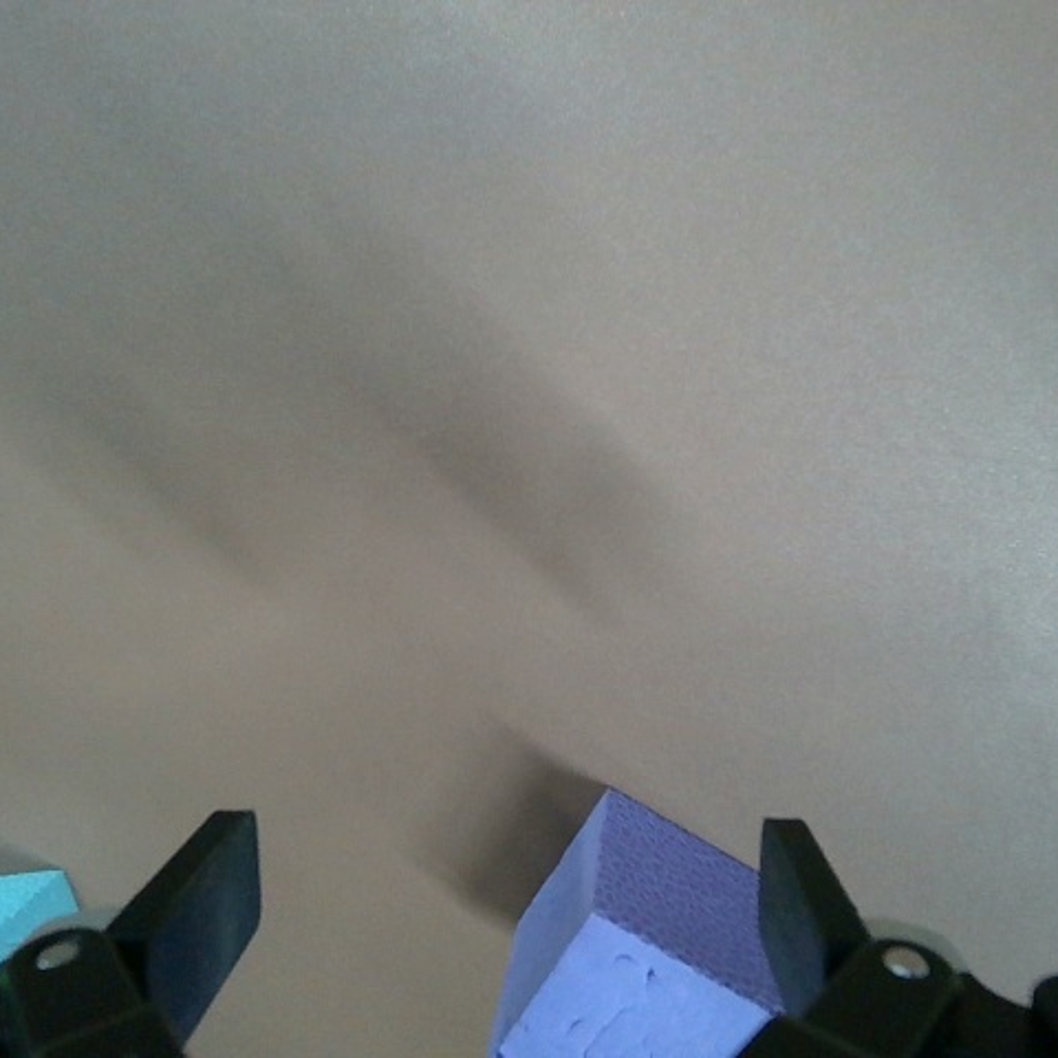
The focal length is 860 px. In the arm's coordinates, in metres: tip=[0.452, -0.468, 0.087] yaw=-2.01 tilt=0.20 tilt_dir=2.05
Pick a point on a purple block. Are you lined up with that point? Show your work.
Purple block: pixel (644, 935)
Going straight down, the gripper lands at: (569, 666)
Gap right in the image: about 0.025 m
Gap up in the image: about -0.049 m
Image right, in the arm's axes = (cos(yaw), sin(yaw)) = (cos(-2.01), sin(-2.01)) = (-0.425, -0.905)
Image up, in the arm's axes = (-sin(yaw), cos(yaw)) = (0.905, -0.425)
Move = gap right * image right + gap up * image up = 0.025 * (-0.425, -0.905) + (-0.049) * (0.905, -0.425) = (-0.055, -0.002) m
New position = tip + move = (0.452, -0.468) + (-0.055, -0.002) = (0.397, -0.470) m
Distance to move = sqrt((-0.055)^2 + (-0.002)^2) = 0.055 m
Lined up (within 0.02 m)? 0.055 >= 0.02, so no
